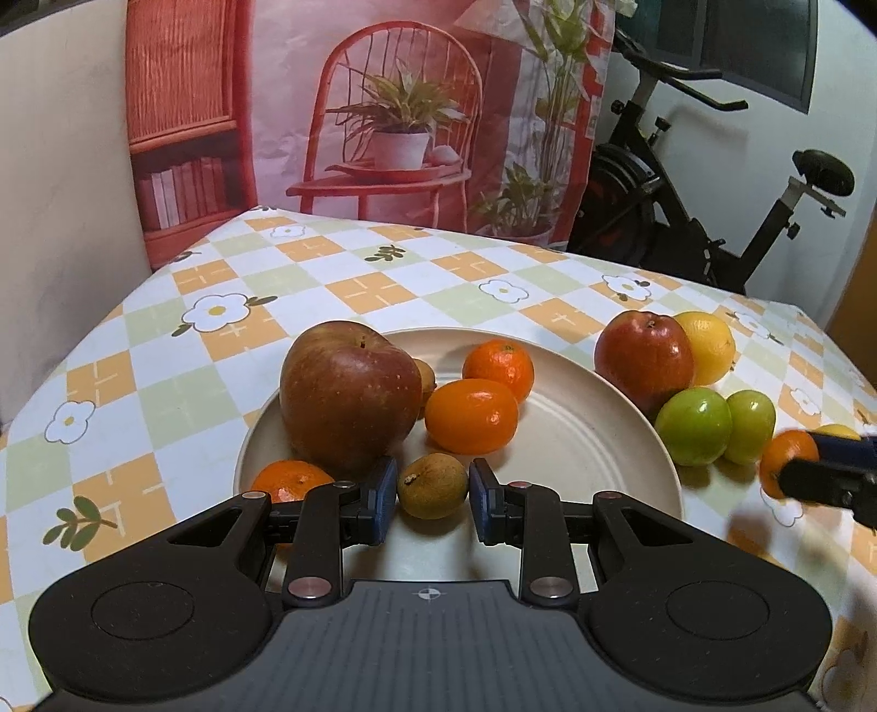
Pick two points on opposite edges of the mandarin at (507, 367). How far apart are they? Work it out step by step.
Real size ≈ 3.7 cm
Endpoints: (470, 351), (534, 379)
Size in pixels = √((534 − 470)² + (379 − 351)²) = 70 px
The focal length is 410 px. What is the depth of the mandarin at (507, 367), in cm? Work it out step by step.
Distance = focal length × real size ÷ size in pixels = 410 × 3.7 ÷ 70 = 21.7 cm
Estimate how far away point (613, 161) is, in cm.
114.0
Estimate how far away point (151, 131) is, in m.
0.453
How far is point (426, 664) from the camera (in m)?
0.045
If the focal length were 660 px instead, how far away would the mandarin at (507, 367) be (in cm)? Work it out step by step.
Distance = focal length × real size ÷ size in pixels = 660 × 3.7 ÷ 70 = 34.9 cm
